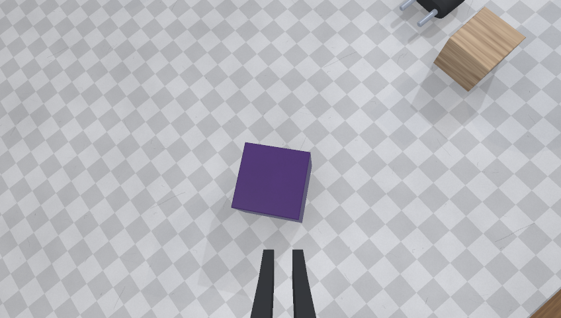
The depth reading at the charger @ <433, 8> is ten inches.
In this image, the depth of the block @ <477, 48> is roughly nine inches.
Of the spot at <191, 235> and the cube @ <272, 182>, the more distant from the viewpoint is the spot at <191, 235>.
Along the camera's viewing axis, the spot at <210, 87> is eleven inches out.
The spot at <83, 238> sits ten inches from the camera.
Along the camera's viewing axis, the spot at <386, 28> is ten inches out.
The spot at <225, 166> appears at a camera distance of ten inches.
